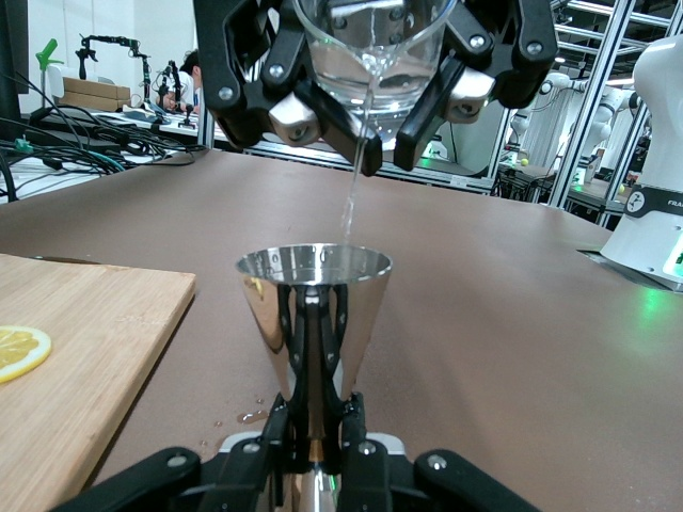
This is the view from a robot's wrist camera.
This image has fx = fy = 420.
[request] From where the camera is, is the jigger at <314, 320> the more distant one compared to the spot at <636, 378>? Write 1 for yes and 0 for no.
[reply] 0
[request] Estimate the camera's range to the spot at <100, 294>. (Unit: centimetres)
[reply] around 31.6 cm
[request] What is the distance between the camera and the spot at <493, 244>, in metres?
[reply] around 0.766 m
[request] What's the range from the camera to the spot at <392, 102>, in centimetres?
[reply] around 18.6 cm
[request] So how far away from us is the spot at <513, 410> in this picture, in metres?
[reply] around 0.298 m
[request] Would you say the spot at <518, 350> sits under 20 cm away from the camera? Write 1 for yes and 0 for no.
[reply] 0
